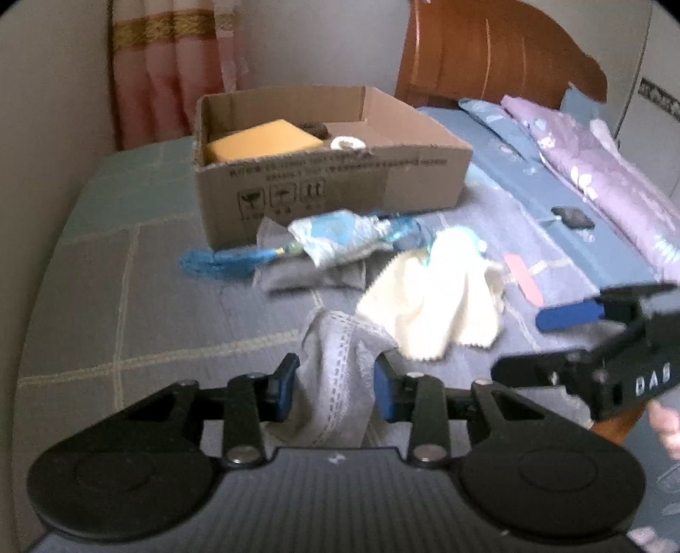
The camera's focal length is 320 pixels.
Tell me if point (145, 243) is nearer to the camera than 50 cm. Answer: Yes.
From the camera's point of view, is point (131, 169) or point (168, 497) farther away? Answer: Point (131, 169) is further away.
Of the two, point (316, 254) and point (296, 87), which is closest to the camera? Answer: Going with point (316, 254).
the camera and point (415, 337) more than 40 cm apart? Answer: No.
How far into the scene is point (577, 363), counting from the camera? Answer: Estimated at 11.0 cm.
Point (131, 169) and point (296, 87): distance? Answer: My estimate is 25.5 cm.
